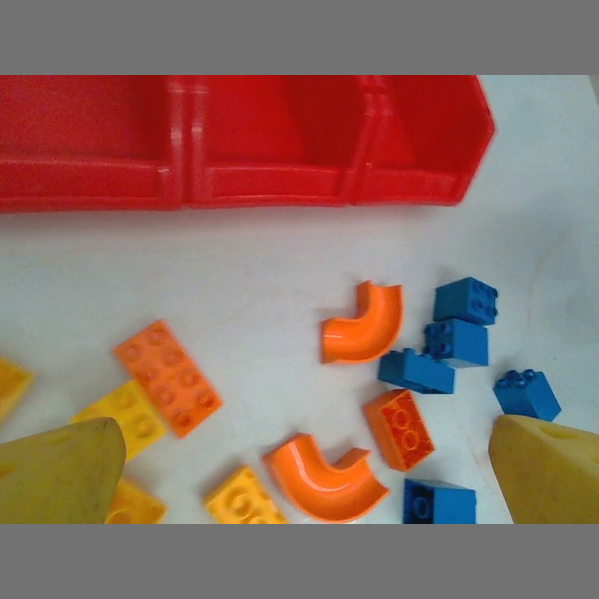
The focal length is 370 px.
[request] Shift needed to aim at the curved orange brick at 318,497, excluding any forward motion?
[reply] Slide 0.010 metres right and 0.139 metres down.
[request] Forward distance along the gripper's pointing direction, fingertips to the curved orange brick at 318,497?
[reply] 0.084 metres in the pointing direction.
